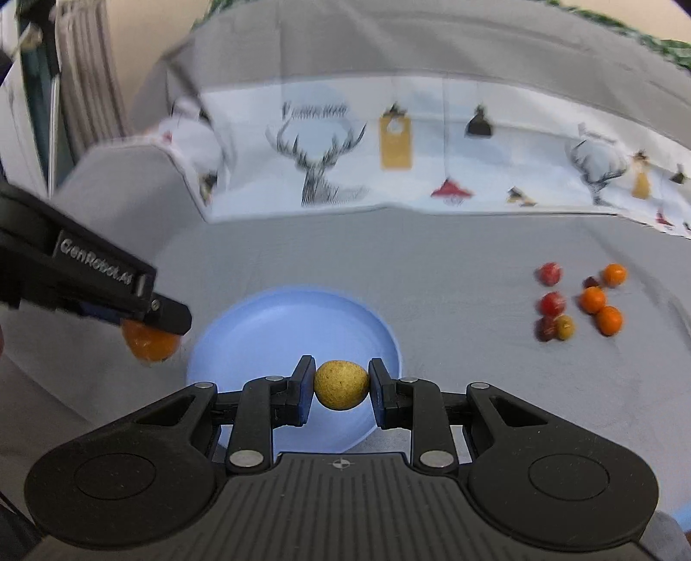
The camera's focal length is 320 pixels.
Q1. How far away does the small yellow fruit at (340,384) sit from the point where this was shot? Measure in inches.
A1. 5 in

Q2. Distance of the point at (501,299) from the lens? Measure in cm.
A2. 36 cm

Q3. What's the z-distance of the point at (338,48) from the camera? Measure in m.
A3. 0.49 m

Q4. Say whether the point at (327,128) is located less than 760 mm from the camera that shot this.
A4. yes

